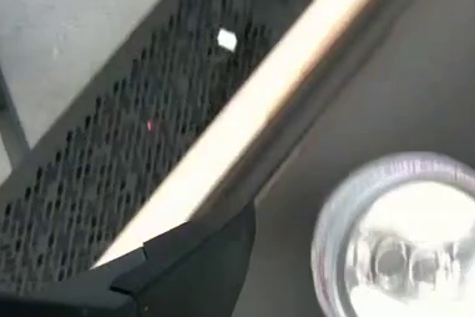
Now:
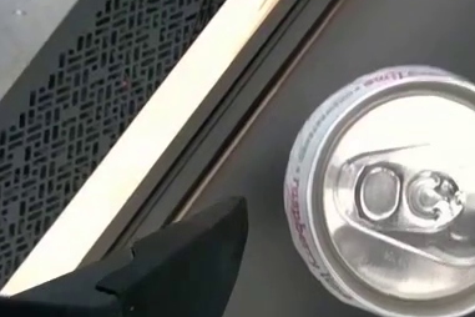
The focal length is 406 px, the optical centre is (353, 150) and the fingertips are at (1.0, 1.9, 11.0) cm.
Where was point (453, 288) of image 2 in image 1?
out of view
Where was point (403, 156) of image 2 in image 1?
[409, 233]
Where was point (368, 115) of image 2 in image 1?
[382, 200]
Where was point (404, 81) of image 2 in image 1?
[417, 170]
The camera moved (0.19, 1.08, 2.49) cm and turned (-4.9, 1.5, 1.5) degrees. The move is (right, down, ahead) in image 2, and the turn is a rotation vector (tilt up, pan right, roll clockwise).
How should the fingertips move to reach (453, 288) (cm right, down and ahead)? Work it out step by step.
Same point in image 1: out of view, so can't triangulate
Depth: about 9.9 cm
Right of the camera = (x - centre x) * depth / focal length = (453 - 353) * 9.9 / 406 = 2.4 cm
Down from the camera = (y - centre y) * depth / focal length = (288 - 150) * 9.9 / 406 = 3.4 cm
From the fingertips = (right, down, depth) - fingertips = (2.4, 3.4, 9.9) - (1.0, 1.9, 11.0) = (1.4, 1.5, -1.1) cm
Between the fingers? maybe
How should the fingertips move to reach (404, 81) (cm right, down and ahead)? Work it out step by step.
Same point in image 1: (417, 170)
Lens distortion: small
Corrected for the turn = (417, 170) rotated by (4.9, -1.5, -1.5) degrees = (406, 134)
Disparity in y = 134 - 81 = 53 px
Pixels from centre = 134 - 150 = -16 px
Depth = (focal length * move down - pixels from centre * move ahead) / disparity = (406 * 1.08 - (-16) * 2.49) / 53 = (438.48 - (-39.84)) / 53 = 478.32 / 53 = 9.0 cm
Right of the camera = (x - centre x) * depth / focal length = (404 - 353) * 9.0 / 406 = 1.1 cm
Down from the camera = (y - centre y) * depth / focal length = (81 - 150) * 9.0 / 406 = -1.5 cm
From the fingertips = (right, down, depth) - fingertips = (1.1, -1.5, 9.0) - (1.0, 1.9, 11.0) = (0.1, -3.4, -2.0) cm
Between the fingers? no
